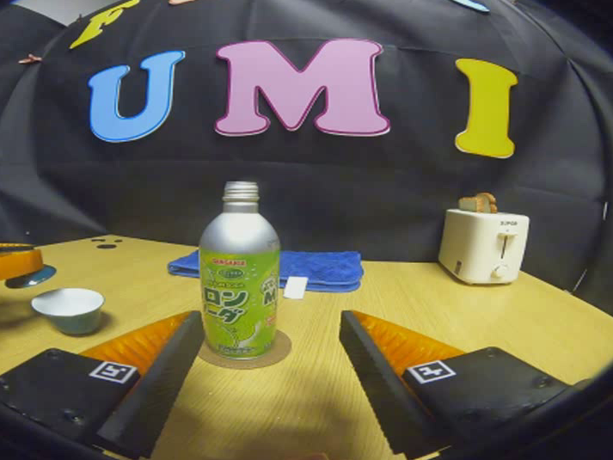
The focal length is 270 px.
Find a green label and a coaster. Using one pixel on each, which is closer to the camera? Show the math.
Green label: pixel (238, 274), depth: about 20.3 cm
Coaster: pixel (280, 349), depth: about 24.4 cm
Comparison: 20.3 < 24.4
Closer to the camera: green label
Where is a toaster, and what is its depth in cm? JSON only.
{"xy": [482, 246], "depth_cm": 34.1}
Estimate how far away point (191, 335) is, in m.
0.127
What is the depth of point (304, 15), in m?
0.459
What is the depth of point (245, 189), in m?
0.211
